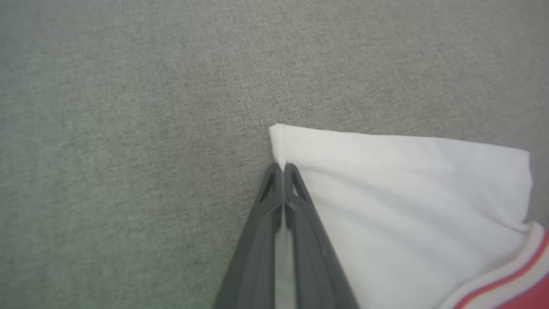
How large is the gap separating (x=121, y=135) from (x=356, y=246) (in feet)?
0.381

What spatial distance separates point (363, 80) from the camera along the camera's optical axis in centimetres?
11.9

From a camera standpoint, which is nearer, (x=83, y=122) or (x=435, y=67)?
(x=83, y=122)

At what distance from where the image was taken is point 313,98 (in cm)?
11.0

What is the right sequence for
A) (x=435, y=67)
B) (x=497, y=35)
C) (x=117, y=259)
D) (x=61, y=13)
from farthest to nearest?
(x=497, y=35) → (x=435, y=67) → (x=61, y=13) → (x=117, y=259)

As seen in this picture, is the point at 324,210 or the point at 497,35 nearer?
the point at 324,210

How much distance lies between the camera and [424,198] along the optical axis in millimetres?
100

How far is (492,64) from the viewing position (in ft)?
0.470

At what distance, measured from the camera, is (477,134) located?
123mm

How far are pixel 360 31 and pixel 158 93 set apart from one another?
124 millimetres

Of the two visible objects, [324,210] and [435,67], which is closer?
[324,210]

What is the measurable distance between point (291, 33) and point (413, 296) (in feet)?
0.489

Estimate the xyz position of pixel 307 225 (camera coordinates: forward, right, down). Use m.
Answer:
(0.069, 0.011, 0.021)

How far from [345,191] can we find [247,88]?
0.231 feet

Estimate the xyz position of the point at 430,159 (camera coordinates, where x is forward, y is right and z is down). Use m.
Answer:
(0.108, 0.082, -0.001)

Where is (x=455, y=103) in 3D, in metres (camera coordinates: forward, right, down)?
(0.126, 0.114, -0.037)

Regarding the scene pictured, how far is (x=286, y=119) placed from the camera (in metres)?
0.105

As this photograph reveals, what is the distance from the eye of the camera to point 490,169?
108 millimetres

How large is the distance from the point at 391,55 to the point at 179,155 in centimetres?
13.7

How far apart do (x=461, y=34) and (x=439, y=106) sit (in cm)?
7.6

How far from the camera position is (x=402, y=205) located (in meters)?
0.098

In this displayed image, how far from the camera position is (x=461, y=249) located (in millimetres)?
96

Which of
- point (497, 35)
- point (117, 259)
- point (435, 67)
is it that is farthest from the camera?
point (497, 35)
